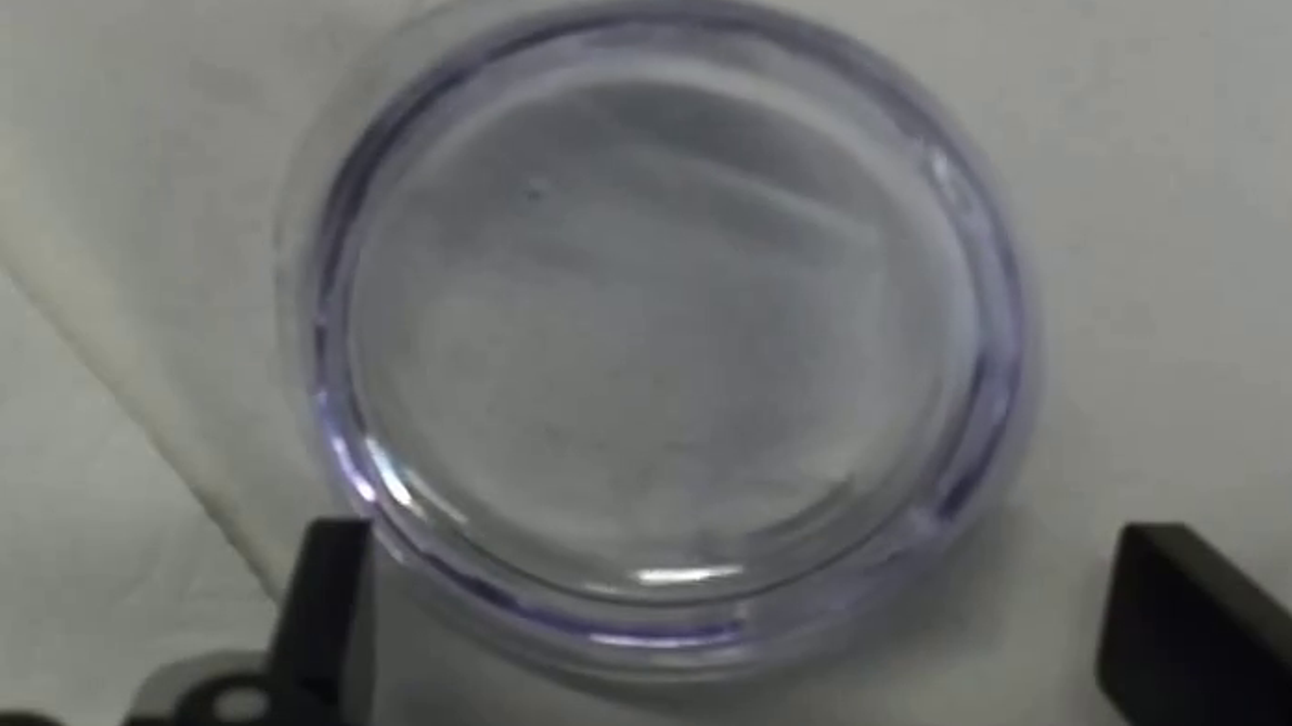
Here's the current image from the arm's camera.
[request] is the lid thinner than 7 centimetres across
[reply] No.
